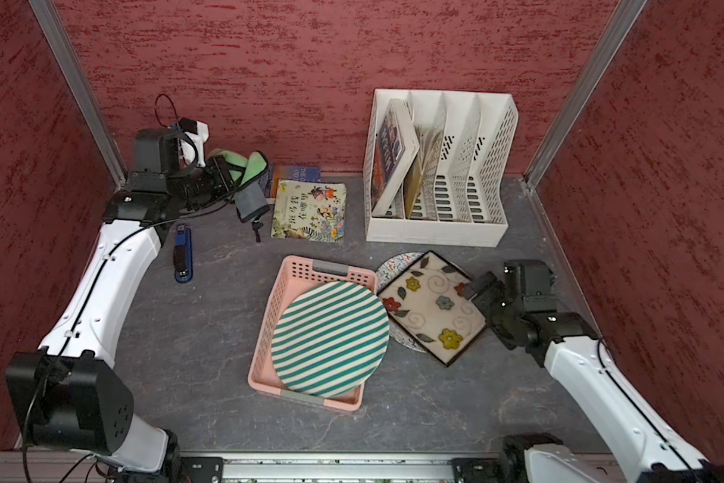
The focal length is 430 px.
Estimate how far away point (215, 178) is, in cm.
69.7
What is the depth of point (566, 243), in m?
1.127
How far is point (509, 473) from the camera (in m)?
0.671
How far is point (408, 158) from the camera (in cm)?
97.2
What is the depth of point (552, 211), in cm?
119.7
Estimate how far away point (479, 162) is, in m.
1.200
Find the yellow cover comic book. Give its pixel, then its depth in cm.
(423, 170), 92.0 cm
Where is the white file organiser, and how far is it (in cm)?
(438, 167), 105.3 cm
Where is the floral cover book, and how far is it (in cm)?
(305, 210), 112.9 cm
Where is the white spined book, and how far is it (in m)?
(398, 147), 0.955 m
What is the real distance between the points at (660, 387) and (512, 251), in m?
0.385
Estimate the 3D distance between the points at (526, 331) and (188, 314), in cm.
67.8
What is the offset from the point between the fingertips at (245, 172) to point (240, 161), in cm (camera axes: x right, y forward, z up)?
-0.8, -0.7, 2.0
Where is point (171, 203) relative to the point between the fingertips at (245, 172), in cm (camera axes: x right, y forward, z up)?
-7.3, -20.1, -6.3
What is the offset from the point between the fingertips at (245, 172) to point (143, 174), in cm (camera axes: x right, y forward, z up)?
-11.4, -19.1, -2.1
